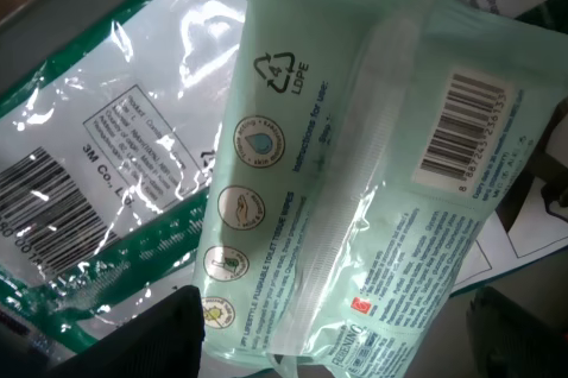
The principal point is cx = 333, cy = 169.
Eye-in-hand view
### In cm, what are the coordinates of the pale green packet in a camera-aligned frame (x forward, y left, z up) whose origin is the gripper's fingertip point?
[-0.6, -1.6, 5.3]

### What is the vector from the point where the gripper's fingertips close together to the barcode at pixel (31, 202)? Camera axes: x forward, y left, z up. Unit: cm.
[2.9, 9.8, 2.3]

